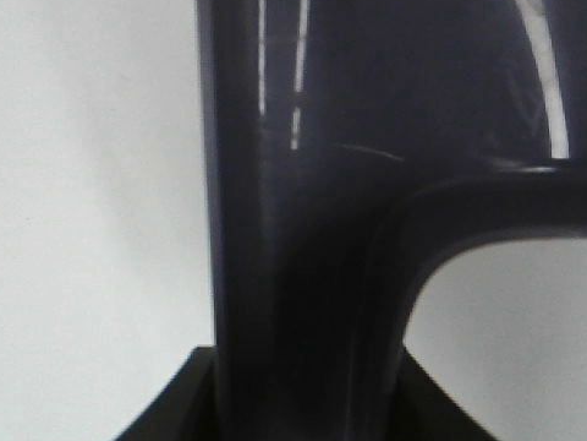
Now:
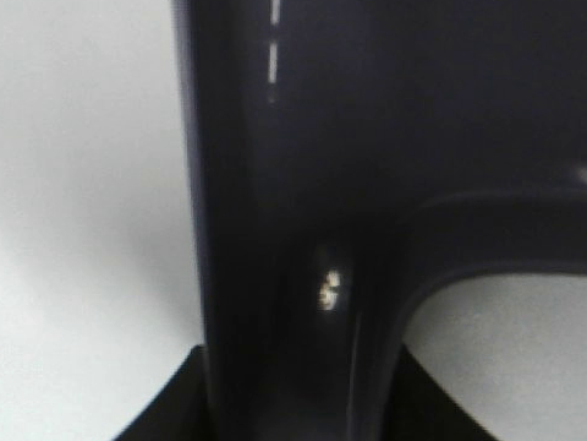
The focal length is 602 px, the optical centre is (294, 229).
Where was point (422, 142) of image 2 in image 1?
[486, 147]
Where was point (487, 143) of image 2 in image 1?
[526, 155]
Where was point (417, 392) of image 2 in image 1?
on the gripper
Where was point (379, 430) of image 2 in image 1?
on the gripper
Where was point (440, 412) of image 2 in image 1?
on the gripper
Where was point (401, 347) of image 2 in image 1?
on the gripper
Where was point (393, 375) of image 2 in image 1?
on the gripper
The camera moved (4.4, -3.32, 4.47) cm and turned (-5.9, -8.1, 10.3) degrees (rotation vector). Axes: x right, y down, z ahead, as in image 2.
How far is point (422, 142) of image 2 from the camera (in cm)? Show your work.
Same point in image 1: (486, 147)
Lens distortion: small
With the camera's turn undone = (486, 147) rotated by (5.9, 8.1, -10.3) degrees = (565, 32)
Shift in x = 565 − 422 = 143 px
Pixels from centre = 565 − 294 = 271 px
Depth = (focal length × move right − pixels from centre × move ahead) ÷ shift = (602 × 4.4 − 271 × 4.47) ÷ 143 = (2648.8 − 1211.37) ÷ 143 = 1437.43 ÷ 143 = 10.1 cm
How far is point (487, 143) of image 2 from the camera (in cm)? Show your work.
Same point in image 1: (526, 155)
Lens distortion: small
With the camera's turn undone = (526, 155) rotated by (5.9, 8.1, -10.3) degrees = (611, 32)
Shift in x = 611 − 487 = 124 px
Pixels from centre = 611 − 294 = 317 px
Depth = (focal length × move right − pixels from centre × move ahead) ÷ shift = (602 × 4.4 − 317 × 4.47) ÷ 124 = (2648.8 − 1416.99) ÷ 124 = 1231.81 ÷ 124 = 9.9 cm
